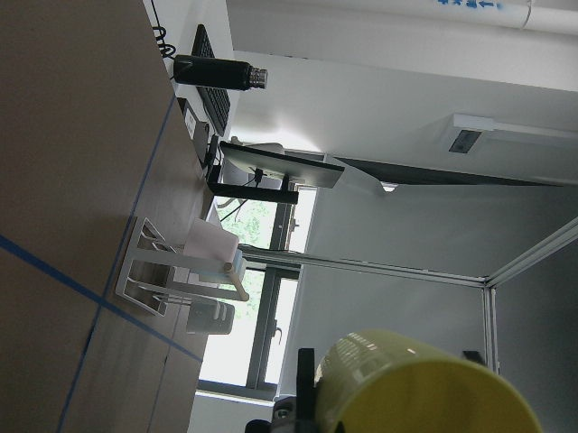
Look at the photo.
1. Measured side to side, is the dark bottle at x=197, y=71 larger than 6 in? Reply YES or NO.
NO
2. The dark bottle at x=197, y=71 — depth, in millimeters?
about 1024 mm
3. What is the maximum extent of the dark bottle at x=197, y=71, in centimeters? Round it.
about 23 cm
